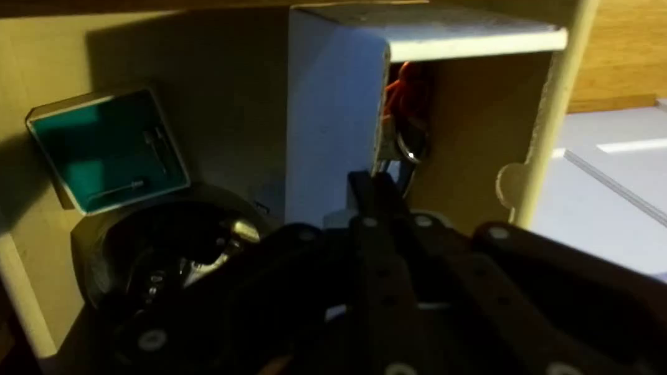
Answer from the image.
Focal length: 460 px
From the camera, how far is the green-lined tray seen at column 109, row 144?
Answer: Approximately 27.8 cm
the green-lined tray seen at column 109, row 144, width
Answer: Approximately 7.3 cm
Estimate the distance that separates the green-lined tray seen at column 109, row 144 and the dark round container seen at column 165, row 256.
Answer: Approximately 8.8 cm
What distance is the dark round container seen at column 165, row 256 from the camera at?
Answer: Approximately 31.4 cm
